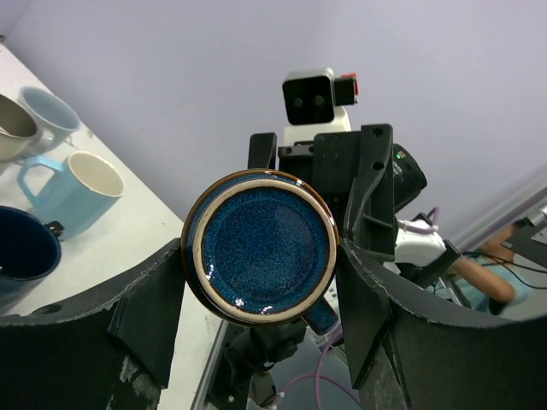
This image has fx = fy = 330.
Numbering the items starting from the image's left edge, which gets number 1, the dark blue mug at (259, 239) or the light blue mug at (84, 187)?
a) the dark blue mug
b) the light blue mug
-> b)
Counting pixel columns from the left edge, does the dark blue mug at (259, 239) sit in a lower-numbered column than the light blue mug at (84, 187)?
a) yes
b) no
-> b)
